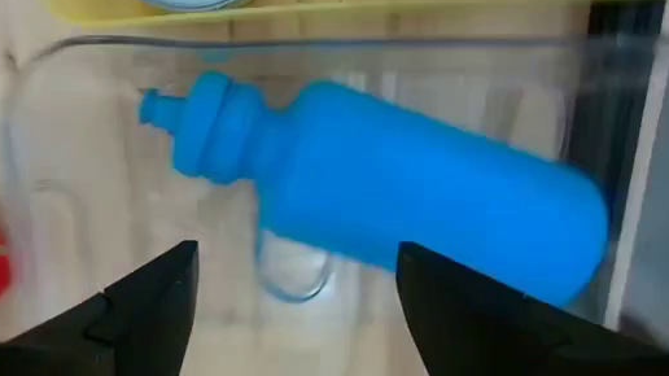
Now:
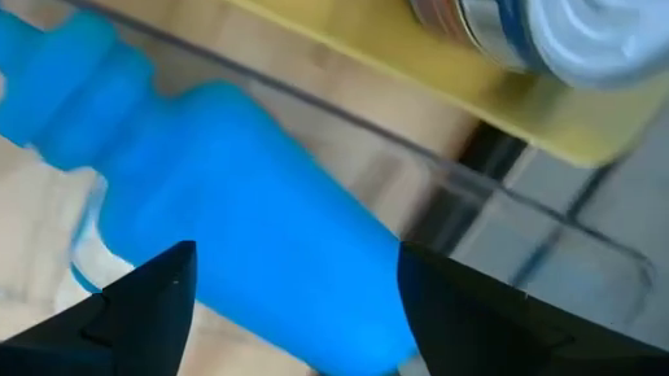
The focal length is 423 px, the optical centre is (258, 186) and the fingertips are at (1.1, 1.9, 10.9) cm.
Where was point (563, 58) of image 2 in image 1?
out of view
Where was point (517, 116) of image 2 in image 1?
out of view
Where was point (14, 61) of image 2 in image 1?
[175, 124]
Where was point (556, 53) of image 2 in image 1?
out of view
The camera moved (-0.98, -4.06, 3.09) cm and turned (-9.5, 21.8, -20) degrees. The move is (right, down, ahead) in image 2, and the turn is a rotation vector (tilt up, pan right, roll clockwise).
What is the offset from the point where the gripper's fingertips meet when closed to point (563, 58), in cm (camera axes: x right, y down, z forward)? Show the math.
Same point in image 1: out of view, so can't triangulate
Depth ≈ 13.3 cm
Right of the camera = (x − centre x) × depth / focal length = (563 − 258) × 13.3 / 423 = 9.6 cm
Down from the camera = (y − centre y) × depth / focal length = (58 − 186) × 13.3 / 423 = -4.0 cm
From the fingertips = (right, down, depth) − fingertips = (9.6, -4.0, 13.3) − (1.1, 1.9, 10.9) = (8.5, -5.9, 2.4) cm
Between the fingers? no
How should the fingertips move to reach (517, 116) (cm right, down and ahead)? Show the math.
Same point in image 1: out of view, so can't triangulate
Depth ≈ 19.1 cm
Right of the camera = (x − centre x) × depth / focal length = (517 − 258) × 19.1 / 423 = 11.7 cm
Down from the camera = (y − centre y) × depth / focal length = (116 − 186) × 19.1 / 423 = -3.2 cm
From the fingertips = (right, down, depth) − fingertips = (11.7, -3.2, 19.1) − (1.1, 1.9, 10.9) = (10.6, -5.1, 8.2) cm
Between the fingers? no
